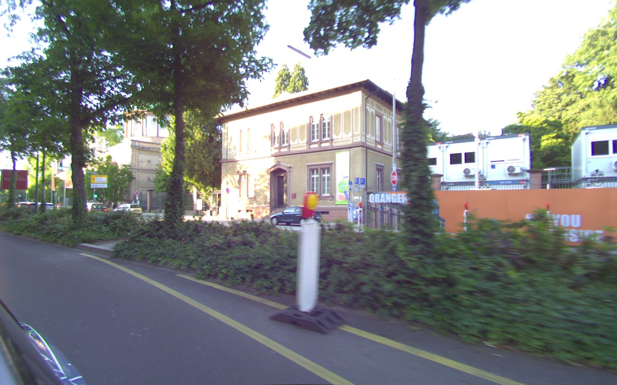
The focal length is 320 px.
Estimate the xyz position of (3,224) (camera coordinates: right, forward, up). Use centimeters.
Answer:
(-1607, 1714, -171)

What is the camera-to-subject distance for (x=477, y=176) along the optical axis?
21.0 metres

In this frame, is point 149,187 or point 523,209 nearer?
point 523,209

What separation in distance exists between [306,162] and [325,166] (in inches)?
77.7

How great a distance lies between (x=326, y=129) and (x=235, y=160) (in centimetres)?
1072

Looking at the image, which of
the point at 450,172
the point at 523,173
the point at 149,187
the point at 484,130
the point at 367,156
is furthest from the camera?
the point at 484,130

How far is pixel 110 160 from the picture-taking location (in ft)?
154

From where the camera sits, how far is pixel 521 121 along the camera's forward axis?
27.2 m

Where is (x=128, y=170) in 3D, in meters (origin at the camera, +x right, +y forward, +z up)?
(-25.91, 47.43, 3.06)

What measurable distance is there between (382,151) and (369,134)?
239 cm

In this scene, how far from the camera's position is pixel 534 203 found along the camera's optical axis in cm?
1176

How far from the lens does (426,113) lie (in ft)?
15.0

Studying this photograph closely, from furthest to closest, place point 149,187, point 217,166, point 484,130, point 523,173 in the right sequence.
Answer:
point 484,130 > point 149,187 > point 217,166 > point 523,173

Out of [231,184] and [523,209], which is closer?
[523,209]

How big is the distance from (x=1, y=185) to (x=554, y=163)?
4259cm

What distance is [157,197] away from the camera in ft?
149

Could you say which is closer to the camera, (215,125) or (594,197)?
(594,197)

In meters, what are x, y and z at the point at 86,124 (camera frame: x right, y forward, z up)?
(-7.88, 11.66, 2.38)

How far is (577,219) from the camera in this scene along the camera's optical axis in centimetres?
1101

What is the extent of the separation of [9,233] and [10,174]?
26.1 feet

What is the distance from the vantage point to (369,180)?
2533 cm

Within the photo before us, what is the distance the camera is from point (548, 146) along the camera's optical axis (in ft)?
82.9

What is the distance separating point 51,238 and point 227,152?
22.9 meters
